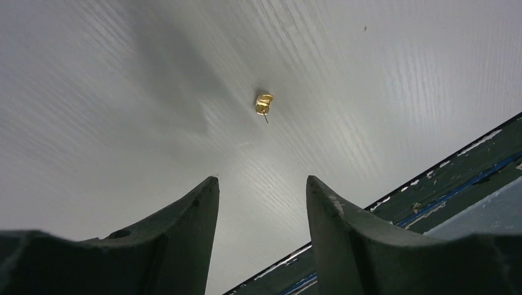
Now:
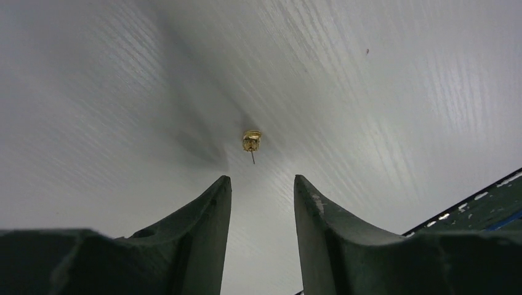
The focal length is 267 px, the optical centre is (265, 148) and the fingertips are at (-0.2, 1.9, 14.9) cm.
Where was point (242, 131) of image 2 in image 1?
[255, 95]
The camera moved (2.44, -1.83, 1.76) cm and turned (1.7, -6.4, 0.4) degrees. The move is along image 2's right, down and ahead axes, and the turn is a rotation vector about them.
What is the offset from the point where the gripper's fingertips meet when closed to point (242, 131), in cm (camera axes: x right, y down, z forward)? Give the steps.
Same point in image 1: (255, 95)
Lens distortion: small
Corrected for the turn = (255, 95) rotated by (-1.7, 6.4, -0.4) degrees = (284, 103)
Disparity in x = 284 − 242 = 42 px
Pixels from centre = 284 − 265 = 19 px
Depth = (focal length × move right − pixels from centre × move ahead) / disparity = (267 × 2.44 − 19 × 1.76) / 42 = (651.48 − 33.44) / 42 = 618.04 / 42 = 14.7 cm
Right of the camera = (x − centre x) × depth / focal length = (242 − 265) × 14.7 / 267 = -1.3 cm
Down from the camera = (y − centre y) × depth / focal length = (131 − 148) × 14.7 / 267 = -0.9 cm
From the fingertips = (right, down, depth) − fingertips = (-1.3, -0.9, 14.7) − (-0.2, 1.9, 14.9) = (-1.1, -2.8, -0.2) cm
If I closed now, would that point be between the fingertips? no
